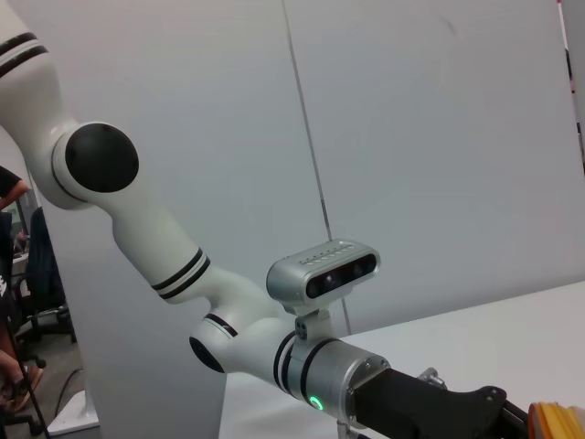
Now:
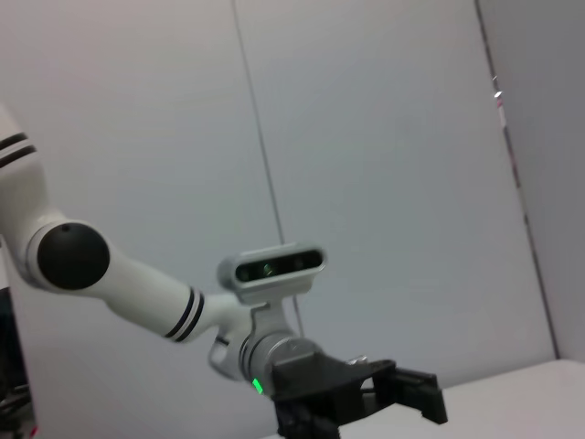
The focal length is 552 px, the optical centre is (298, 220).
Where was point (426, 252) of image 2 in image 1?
[465, 164]
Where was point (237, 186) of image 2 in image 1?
[264, 95]
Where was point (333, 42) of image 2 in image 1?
out of view
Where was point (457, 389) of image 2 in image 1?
[491, 303]
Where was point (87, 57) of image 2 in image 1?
out of view
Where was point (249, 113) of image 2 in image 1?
[276, 14]
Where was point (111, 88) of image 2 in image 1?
out of view
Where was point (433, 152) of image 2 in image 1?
[478, 53]
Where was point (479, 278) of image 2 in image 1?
[521, 191]
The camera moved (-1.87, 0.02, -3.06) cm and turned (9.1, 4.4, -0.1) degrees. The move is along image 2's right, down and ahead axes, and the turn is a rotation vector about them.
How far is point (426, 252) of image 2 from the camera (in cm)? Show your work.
Match in image 1: (465, 164)
Lens distortion: small
With the camera's turn undone = (465, 164) rotated by (-9.1, -4.4, 0.1) degrees = (419, 252)
Disparity in x = 419 − 426 = -7 px, too small to triangulate
Estimated depth ≈ 92.8 cm
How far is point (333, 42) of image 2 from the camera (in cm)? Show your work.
Match in image 1: out of view, so can't triangulate
Estimated depth ≈ 91.4 cm
